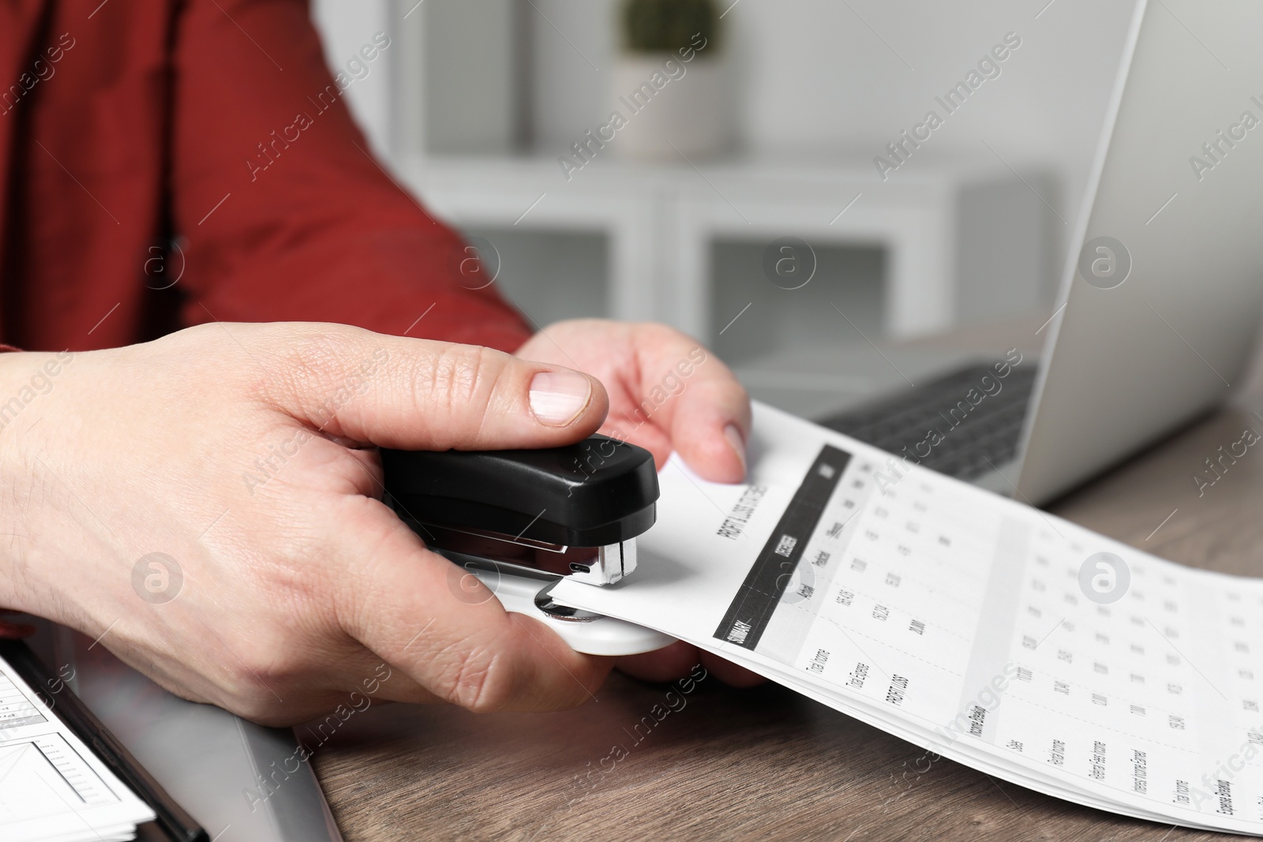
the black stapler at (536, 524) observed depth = 41.7 cm
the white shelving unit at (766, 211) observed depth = 149.8 cm
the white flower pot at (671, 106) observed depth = 161.9 cm
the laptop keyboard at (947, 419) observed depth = 66.2 cm
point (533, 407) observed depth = 41.8 cm
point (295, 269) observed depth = 68.2 cm
